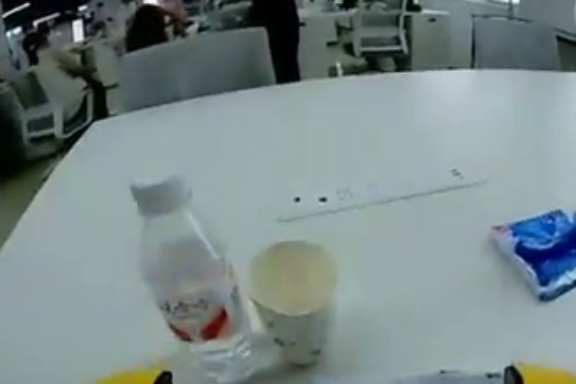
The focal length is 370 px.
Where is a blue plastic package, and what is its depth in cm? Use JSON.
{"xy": [557, 247], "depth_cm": 34.6}
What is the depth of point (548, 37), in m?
1.33
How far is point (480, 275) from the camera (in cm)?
34.9
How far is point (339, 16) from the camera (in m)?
2.96
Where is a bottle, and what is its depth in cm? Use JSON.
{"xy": [184, 266], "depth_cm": 19.2}
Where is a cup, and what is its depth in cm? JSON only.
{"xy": [289, 273], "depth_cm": 25.8}
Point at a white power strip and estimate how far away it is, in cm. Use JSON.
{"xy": [305, 203], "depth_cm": 46.6}
